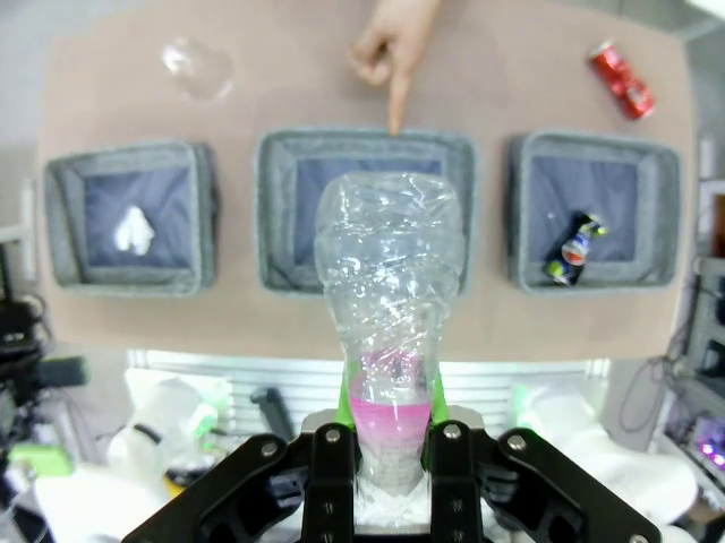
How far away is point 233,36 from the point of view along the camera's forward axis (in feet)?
1.78

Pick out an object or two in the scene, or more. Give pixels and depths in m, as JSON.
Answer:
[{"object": "bottle", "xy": [387, 284], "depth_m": 0.113}]

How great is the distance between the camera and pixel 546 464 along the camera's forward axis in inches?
3.56

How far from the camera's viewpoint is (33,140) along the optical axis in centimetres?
140.6

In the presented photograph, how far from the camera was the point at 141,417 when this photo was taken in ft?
2.19

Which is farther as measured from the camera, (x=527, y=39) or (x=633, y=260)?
(x=633, y=260)

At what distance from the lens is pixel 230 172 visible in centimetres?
58.9

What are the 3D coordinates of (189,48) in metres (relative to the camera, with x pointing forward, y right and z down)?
(0.468, -0.232, -0.318)

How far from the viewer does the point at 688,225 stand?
22.87 inches

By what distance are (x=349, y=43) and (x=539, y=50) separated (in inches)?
11.60

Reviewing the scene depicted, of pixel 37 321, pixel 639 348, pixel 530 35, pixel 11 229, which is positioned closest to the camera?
pixel 530 35

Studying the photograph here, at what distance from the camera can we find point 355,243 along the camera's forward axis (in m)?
0.12

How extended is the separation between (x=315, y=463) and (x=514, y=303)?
58.1 centimetres

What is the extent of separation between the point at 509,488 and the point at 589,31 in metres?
0.71

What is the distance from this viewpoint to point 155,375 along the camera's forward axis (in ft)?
2.67

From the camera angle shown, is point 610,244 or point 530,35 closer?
point 530,35

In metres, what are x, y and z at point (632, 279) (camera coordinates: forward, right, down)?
(0.588, 0.452, -0.004)

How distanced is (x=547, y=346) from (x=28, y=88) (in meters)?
2.26
